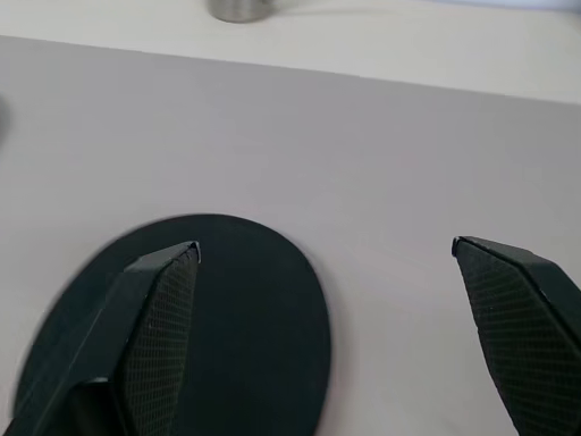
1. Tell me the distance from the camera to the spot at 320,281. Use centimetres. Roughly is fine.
~28 cm
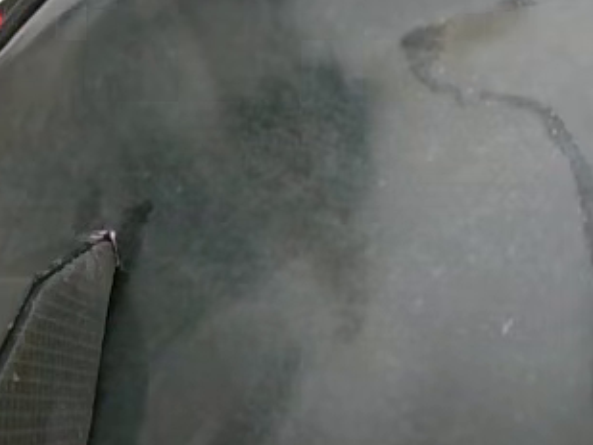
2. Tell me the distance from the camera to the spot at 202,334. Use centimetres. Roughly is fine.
~10 cm
